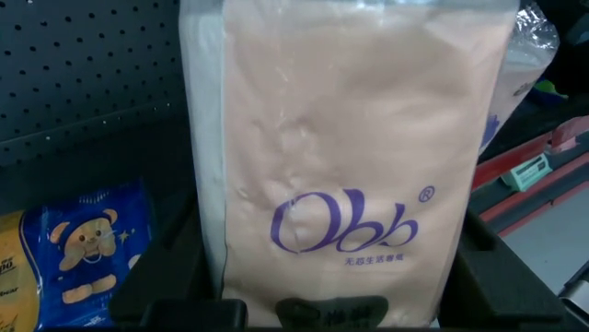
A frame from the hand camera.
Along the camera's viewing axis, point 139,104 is 0.485 m out.
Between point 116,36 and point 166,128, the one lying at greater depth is point 166,128.
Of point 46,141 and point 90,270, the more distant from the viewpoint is point 46,141.
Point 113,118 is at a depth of 0.477 m.
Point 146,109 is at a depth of 0.494 m.
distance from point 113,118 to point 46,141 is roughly 0.098 m
